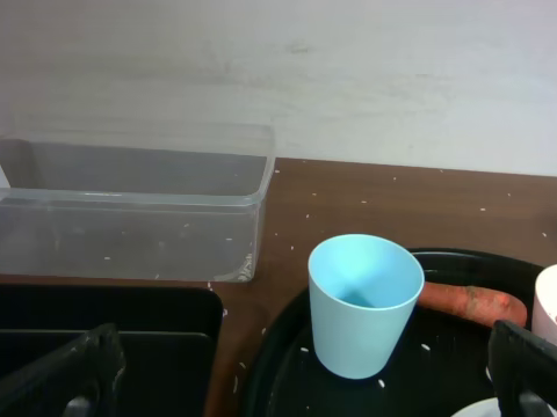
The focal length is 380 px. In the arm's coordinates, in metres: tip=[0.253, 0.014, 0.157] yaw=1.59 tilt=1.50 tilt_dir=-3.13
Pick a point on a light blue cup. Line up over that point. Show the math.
Light blue cup: at (366, 271)
Spot straight below the gripper: below the image
Error right in the image ≈ 0.050 m
Error up in the image ≈ 0.159 m
Image right, in the arm's axes = (cos(yaw), sin(yaw)) = (cos(1.59), sin(1.59)) = (-0.019, 1.000)
Image up, in the arm's axes = (-sin(yaw), cos(yaw)) = (-1.000, -0.019)
Move = error right * image right + error up * image up = 0.050 * (-0.019, 1.000) + 0.159 * (-1.000, -0.019) = (-0.160, 0.047) m
Goal = tip + move = (0.253, 0.014) + (-0.160, 0.047) = (0.093, 0.061) m
Distance to move = sqrt((-0.160)^2 + 0.047^2) = 0.167 m
Lined up to begin with (within 0.02 m)? 0.167 >= 0.02, so no
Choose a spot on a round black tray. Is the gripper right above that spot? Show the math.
Round black tray: at (435, 380)
Spot straight below the gripper: below the image
Error right in the image ≈ 0.104 m
Error up in the image ≈ 0.111 m
Image right, in the arm's axes = (cos(yaw), sin(yaw)) = (cos(1.59), sin(1.59)) = (-0.019, 1.000)
Image up, in the arm's axes = (-sin(yaw), cos(yaw)) = (-1.000, -0.019)
Move = error right * image right + error up * image up = 0.104 * (-0.019, 1.000) + 0.111 * (-1.000, -0.019) = (-0.113, 0.102) m
Goal = tip + move = (0.253, 0.014) + (-0.113, 0.102) = (0.140, 0.116) m
Distance to move = sqrt((-0.113)^2 + 0.102^2) = 0.152 m
Lined up (within 0.02 m)? 0.152 >= 0.02, so no
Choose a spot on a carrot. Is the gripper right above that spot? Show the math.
Carrot: at (484, 306)
Spot straight below the gripper: below the image
Error right in the image ≈ 0.154 m
Error up in the image ≈ 0.163 m
Image right, in the arm's axes = (cos(yaw), sin(yaw)) = (cos(1.59), sin(1.59)) = (-0.019, 1.000)
Image up, in the arm's axes = (-sin(yaw), cos(yaw)) = (-1.000, -0.019)
Move = error right * image right + error up * image up = 0.154 * (-0.019, 1.000) + 0.163 * (-1.000, -0.019) = (-0.166, 0.151) m
Goal = tip + move = (0.253, 0.014) + (-0.166, 0.151) = (0.087, 0.165) m
Distance to move = sqrt((-0.166)^2 + 0.151^2) = 0.224 m
Lined up (within 0.02 m)? 0.224 >= 0.02, so no
